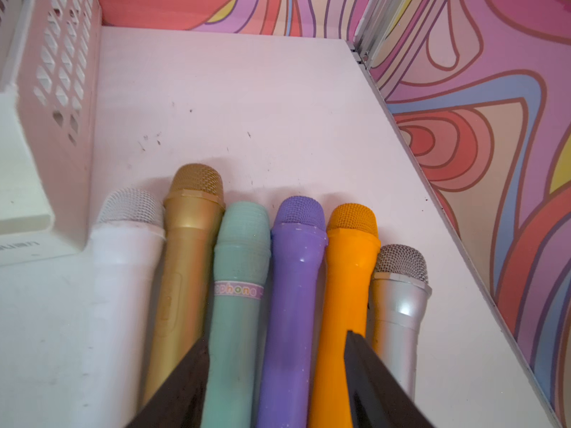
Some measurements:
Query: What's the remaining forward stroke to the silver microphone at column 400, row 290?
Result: Looks like 8.4 centimeters.
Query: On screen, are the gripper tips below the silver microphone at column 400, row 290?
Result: Yes.
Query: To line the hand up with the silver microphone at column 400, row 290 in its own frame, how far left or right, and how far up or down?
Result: The in-plane displacement from the gripper axis to the silver microphone at column 400, row 290 amounts to 9.7 centimeters right and 4.8 centimeters down.
